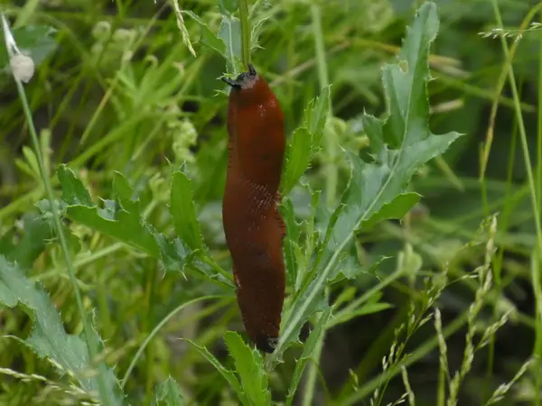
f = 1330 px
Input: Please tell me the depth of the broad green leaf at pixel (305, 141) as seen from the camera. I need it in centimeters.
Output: approximately 48.1 centimeters
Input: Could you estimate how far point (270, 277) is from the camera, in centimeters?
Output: approximately 47.7 centimeters
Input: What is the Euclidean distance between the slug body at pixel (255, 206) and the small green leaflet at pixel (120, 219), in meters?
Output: approximately 0.054 meters
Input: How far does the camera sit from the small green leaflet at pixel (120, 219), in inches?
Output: approximately 19.2 inches
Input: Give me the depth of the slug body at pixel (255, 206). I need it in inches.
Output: approximately 18.5 inches
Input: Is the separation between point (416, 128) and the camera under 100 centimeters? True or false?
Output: true
